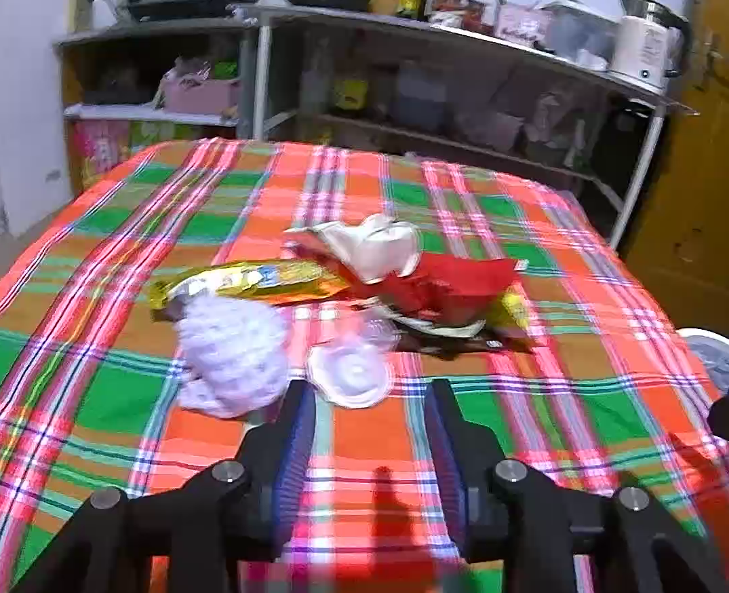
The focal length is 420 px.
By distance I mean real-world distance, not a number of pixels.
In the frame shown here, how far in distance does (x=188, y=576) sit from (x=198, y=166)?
48.8 centimetres

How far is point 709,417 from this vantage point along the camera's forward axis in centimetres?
13.4

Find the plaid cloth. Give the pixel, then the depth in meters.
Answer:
(60,399), 0.179 meters

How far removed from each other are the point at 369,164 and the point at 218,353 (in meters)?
0.383

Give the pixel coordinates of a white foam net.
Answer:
(232, 355)

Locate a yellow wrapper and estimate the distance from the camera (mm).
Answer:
[249, 281], 250 mm

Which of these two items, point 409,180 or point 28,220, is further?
point 28,220

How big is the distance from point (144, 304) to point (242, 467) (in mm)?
215

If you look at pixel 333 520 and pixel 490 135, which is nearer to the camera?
pixel 333 520

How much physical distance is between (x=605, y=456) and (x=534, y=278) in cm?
18.7

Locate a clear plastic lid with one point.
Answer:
[351,376]

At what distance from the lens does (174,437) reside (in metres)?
0.181

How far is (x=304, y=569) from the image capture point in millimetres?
140

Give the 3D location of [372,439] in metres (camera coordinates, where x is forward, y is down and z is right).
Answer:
(0.201, 0.072, 0.004)

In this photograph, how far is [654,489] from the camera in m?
0.180

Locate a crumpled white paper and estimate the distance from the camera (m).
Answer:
(378,247), 0.267 m

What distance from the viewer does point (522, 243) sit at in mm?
403

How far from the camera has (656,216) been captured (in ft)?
3.343

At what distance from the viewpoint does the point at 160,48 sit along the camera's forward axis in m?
0.993

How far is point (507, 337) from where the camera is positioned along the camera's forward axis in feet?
0.910

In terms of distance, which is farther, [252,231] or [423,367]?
[252,231]

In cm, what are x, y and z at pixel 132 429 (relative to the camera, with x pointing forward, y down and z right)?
(17.9, 6.7, -11.7)
